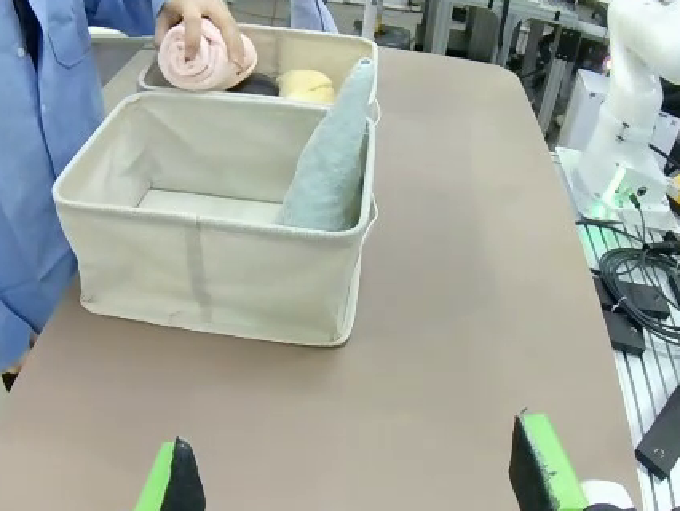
Depth of the spot at pixel (193, 110) from the viewer (metres)? Digits only. 0.626
Depth of the spot at pixel (679, 120) from the viewer (metres)? Digits only. 2.002
Depth of the spot at pixel (482, 316) from the viewer (metres)? Digits only. 0.603
Depth of the spot at pixel (466, 29) from the viewer (metres)? Digits only. 3.287
Depth of the spot at pixel (473, 431) from the viewer (metres)? Digits only. 0.497
